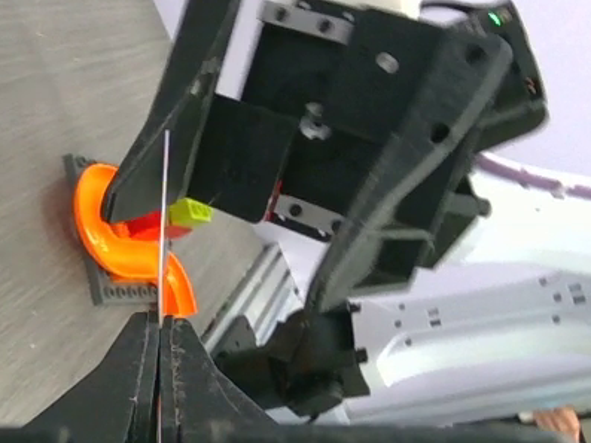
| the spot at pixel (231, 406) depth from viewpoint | 3.4 inches. |
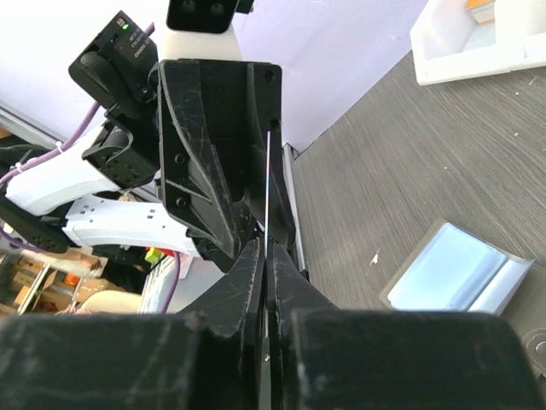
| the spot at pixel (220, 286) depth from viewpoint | 3.7 inches. |
